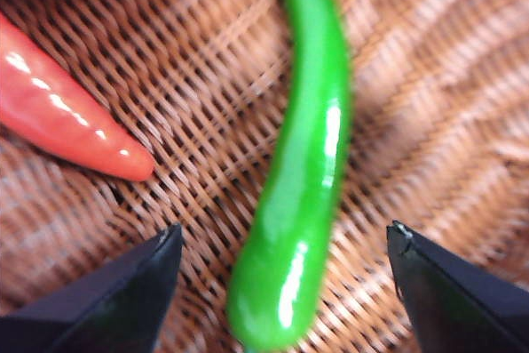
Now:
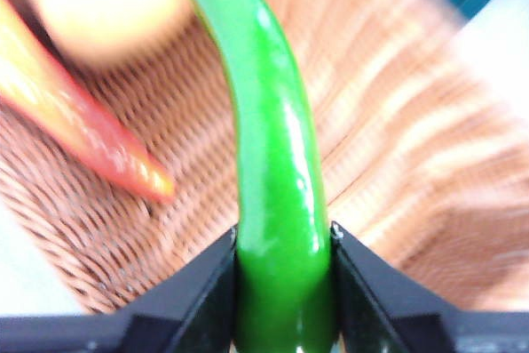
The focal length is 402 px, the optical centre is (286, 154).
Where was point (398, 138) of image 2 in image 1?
[478, 94]
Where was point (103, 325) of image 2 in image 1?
on the gripper
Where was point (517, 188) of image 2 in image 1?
out of view
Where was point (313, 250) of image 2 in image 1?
moved
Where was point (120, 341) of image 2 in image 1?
on the gripper
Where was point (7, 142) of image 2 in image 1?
out of view
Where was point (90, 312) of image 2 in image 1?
on the gripper
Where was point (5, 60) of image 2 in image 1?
out of view
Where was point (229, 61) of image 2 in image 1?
moved
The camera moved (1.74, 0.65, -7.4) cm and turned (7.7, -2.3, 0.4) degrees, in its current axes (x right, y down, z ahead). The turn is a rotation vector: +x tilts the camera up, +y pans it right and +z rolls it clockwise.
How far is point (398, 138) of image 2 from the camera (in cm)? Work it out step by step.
In image 1: (478, 94)
Lens distortion: small
With the camera's turn undone = (478, 94) rotated by (-7.7, 2.3, -0.4) degrees = (496, 146)
Disparity in x = 496 − 398 = 98 px
Pixels from centre = 496 − 286 = 210 px
Depth = (focal length × move right − pixels from centre × move ahead) / disparity = (402 × 1.74 − 210 × (-7.4)) / 98 = (699.48 − (-1554)) / 98 = 2253.48 / 98 = 23.0 cm
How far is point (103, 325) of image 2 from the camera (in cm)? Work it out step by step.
In image 1: it moves with the camera, so can't triangulate
Estimated depth ≈ 8.0 cm
